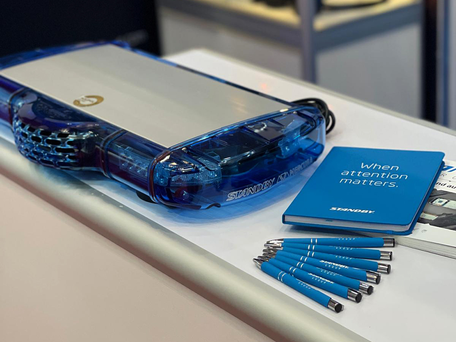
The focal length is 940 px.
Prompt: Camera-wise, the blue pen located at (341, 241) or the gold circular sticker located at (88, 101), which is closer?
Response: The blue pen.

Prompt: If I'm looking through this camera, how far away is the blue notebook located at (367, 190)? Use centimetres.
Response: About 110.5 centimetres from the camera.

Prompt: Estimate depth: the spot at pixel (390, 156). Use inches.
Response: I'd estimate 46.6 inches.

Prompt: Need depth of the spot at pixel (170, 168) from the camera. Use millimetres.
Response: It's about 1076 millimetres away.

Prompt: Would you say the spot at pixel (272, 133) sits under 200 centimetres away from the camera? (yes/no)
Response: yes

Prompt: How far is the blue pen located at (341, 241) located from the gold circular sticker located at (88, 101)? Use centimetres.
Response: About 41.3 centimetres apart.

